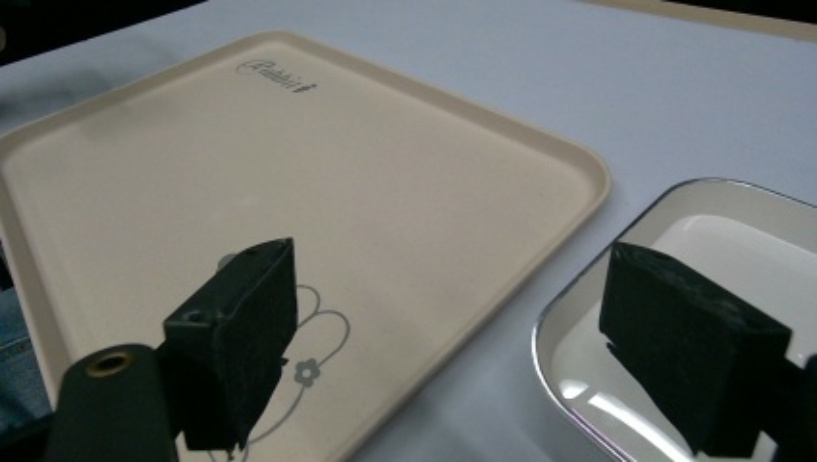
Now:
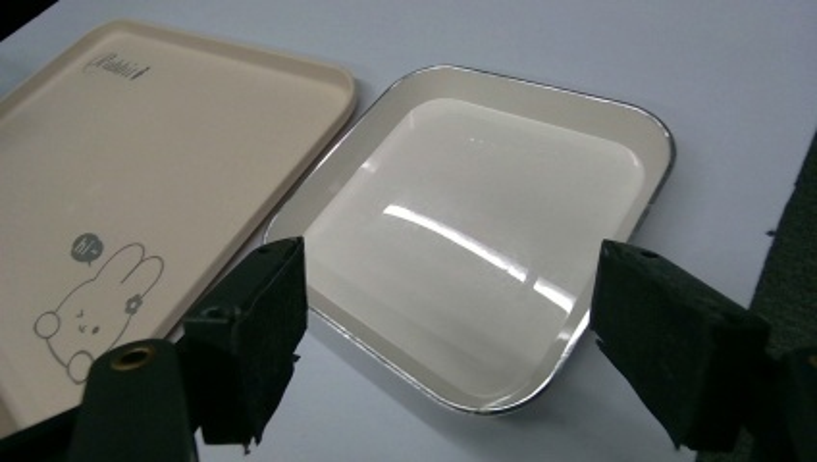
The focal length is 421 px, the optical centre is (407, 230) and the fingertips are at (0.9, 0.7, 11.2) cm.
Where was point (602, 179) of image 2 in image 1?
out of view
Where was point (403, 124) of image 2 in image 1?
[667, 237]
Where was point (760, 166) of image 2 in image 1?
out of view
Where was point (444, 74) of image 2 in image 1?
[730, 189]
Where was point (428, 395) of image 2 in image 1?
out of view
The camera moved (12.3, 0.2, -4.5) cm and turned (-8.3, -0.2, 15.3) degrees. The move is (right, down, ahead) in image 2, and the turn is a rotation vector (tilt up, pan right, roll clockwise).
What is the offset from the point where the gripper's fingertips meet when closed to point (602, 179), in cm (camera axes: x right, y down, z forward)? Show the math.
Match in image 1: out of view, so can't triangulate
Depth by eye ~ 18.9 cm
Right of the camera = (x - centre x) * depth / focal length = (602 - 407) * 18.9 / 421 = 8.8 cm
Down from the camera = (y - centre y) * depth / focal length = (179 - 230) * 18.9 / 421 = -2.3 cm
Offset = (right, down, depth) - fingertips = (8.8, -2.3, 18.9) - (0.9, 0.7, 11.2) = (7.9, -3.0, 7.7) cm
Between the fingers? no
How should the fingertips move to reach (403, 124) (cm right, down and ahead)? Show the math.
Match in image 1: (667, 237)
Lens distortion: small
Corrected for the turn = (667, 237) rotated by (8.3, 0.2, -15.3) degrees = (659, 105)
Shift in x = 659 - 403 = 256 px
Pixels from centre = 659 - 407 = 252 px
Depth = (focal length * move right - pixels from centre * move ahead) / shift = (421 * 12.3 - 252 * (-4.5)) / 256 = (5178.3 - (-1134)) / 256 = 6312.3 / 256 = 24.7 cm
Right of the camera = (x - centre x) * depth / focal length = (403 - 407) * 24.7 / 421 = -0.2 cm
Down from the camera = (y - centre y) * depth / focal length = (124 - 230) * 24.7 / 421 = -6.2 cm
Offset = (right, down, depth) - fingertips = (-0.2, -6.2, 24.7) - (0.9, 0.7, 11.2) = (-1.1, -6.9, 13.5) cm
Between the fingers? no
